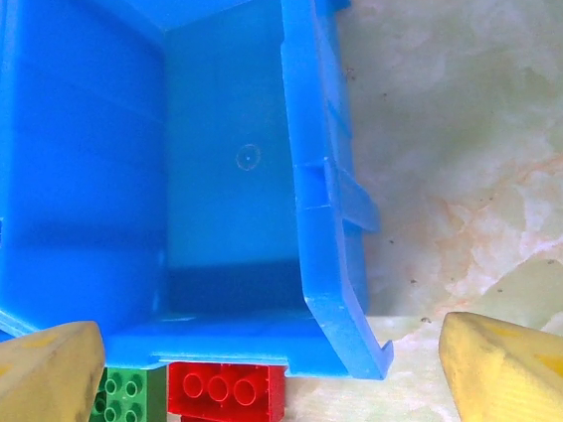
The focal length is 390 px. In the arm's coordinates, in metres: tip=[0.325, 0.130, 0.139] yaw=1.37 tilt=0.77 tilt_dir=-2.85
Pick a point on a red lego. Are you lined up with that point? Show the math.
Red lego: at (219, 392)
Where the gripper would land if lowered straight down: (314, 320)
Error right in the picture ≈ -0.080 m
Error up in the picture ≈ -0.048 m
Picture right, in the arm's axes = (cos(yaw), sin(yaw)) = (cos(1.37), sin(1.37)) = (0.199, 0.980)
Picture up, in the arm's axes = (-sin(yaw), cos(yaw)) = (-0.980, 0.199)
Move = error right × picture right + error up × picture up = -0.080 × (0.199, 0.980) + (-0.048) × (-0.980, 0.199) = (0.031, -0.088) m
Goal = tip + move = (0.325, 0.130) + (0.031, -0.088) = (0.356, 0.042) m
Distance to move = √(0.031² + (-0.088)²) = 0.093 m
Lined up (within 0.02 m)? 0.093 ≥ 0.02, so no
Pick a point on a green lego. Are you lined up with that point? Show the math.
Green lego: at (135, 392)
Where the gripper would land if lowered straight down: (314, 320)
Error right in the picture ≈ -0.135 m
Error up in the picture ≈ -0.052 m
Picture right, in the arm's axes = (cos(yaw), sin(yaw)) = (cos(1.37), sin(1.37)) = (0.199, 0.980)
Picture up, in the arm's axes = (-sin(yaw), cos(yaw)) = (-0.980, 0.199)
Move = error right × picture right + error up × picture up = -0.135 × (0.199, 0.980) + (-0.052) × (-0.980, 0.199) = (0.024, -0.143) m
Goal = tip + move = (0.325, 0.130) + (0.024, -0.143) = (0.349, -0.013) m
Distance to move = √(0.024² + (-0.143)²) = 0.145 m
Lined up (within 0.02 m)? 0.145 ≥ 0.02, so no
